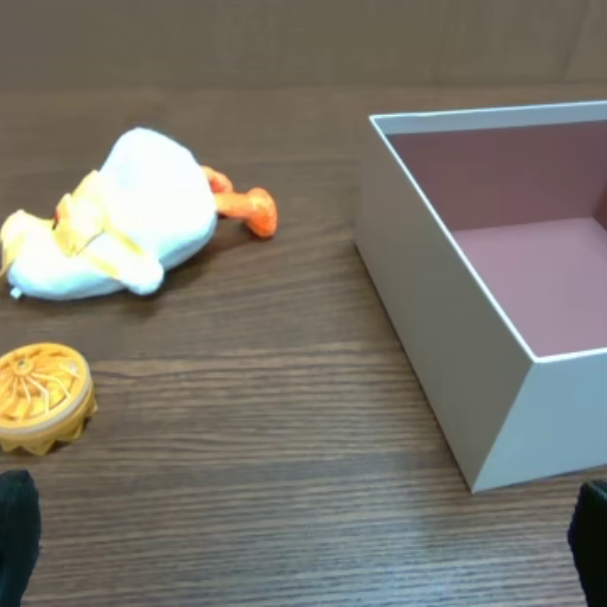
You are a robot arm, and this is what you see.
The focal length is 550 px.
> Would a gripper starting at the right edge of the image have more or less risk of hitting the round toy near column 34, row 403 than one at the left edge?
less
> If a robot wrongly reported which side of the duck the round toy is on, what did it report, right or left?
right
> If the camera were level and pointing due south, would the duck be toward the east or west?
east
